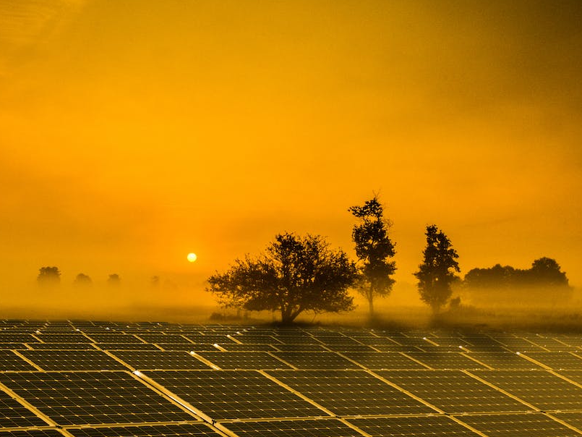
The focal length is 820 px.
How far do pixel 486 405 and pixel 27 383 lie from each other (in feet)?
50.7

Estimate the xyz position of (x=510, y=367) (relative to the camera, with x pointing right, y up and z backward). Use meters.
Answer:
(9.04, -6.18, -34.31)

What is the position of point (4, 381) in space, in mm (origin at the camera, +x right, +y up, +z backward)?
(-8210, -4683, -22952)

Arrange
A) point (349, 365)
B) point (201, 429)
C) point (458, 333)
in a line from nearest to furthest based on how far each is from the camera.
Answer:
point (201, 429)
point (349, 365)
point (458, 333)

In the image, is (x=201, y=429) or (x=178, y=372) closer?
(x=201, y=429)

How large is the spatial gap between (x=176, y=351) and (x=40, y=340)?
5233 mm

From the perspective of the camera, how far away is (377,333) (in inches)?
1528

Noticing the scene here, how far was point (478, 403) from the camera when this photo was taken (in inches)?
1128

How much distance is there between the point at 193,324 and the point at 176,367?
49.5 ft

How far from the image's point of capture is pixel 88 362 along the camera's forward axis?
86.9ft

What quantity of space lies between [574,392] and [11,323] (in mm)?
26737

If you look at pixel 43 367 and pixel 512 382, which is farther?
pixel 512 382

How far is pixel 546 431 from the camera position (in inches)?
1058

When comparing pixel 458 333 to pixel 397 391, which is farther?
pixel 458 333

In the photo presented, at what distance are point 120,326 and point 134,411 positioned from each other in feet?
52.8

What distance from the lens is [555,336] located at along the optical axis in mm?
44215

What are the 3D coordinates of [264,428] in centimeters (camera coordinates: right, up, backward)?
(-75, -588, -2281)

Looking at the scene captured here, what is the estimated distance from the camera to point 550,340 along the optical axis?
42.3 metres

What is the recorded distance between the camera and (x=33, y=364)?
25198 mm

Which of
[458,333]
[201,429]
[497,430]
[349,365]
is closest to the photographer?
[201,429]

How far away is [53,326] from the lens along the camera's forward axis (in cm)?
3889

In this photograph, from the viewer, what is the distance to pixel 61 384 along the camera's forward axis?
2362 centimetres

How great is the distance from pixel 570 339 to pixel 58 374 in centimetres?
2878
